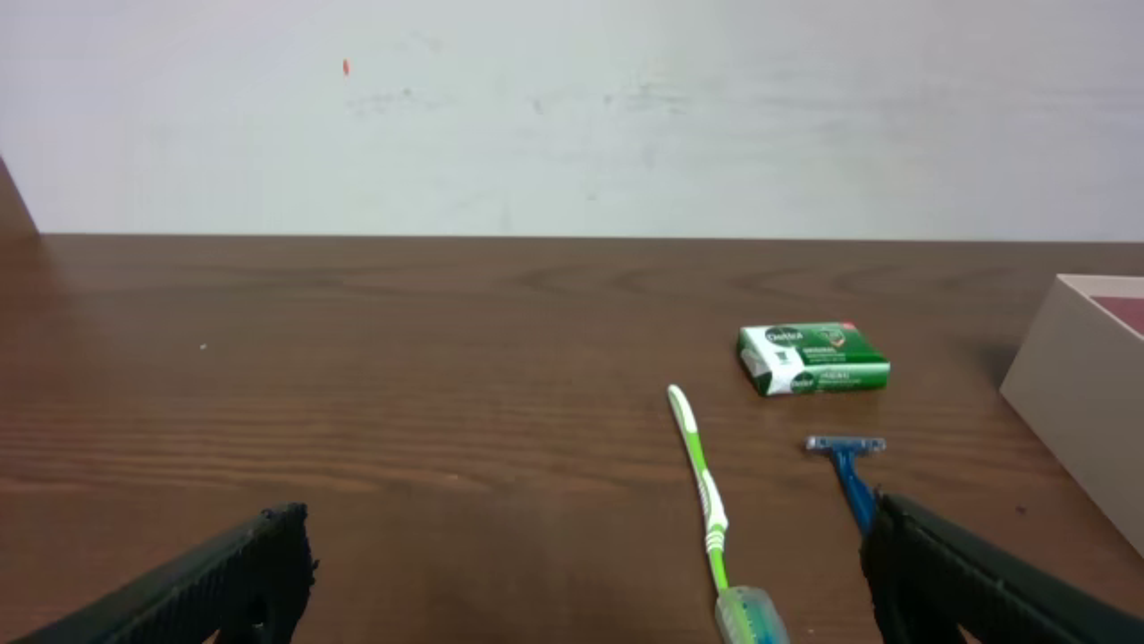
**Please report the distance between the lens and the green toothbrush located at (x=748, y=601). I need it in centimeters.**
25.2 cm

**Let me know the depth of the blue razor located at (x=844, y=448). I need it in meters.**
0.338 m

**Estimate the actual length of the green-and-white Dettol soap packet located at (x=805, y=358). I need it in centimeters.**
9.2 cm

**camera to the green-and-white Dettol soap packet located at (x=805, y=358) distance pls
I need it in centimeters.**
38.3 cm

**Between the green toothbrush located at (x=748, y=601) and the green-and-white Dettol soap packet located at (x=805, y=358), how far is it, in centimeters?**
18.1 cm

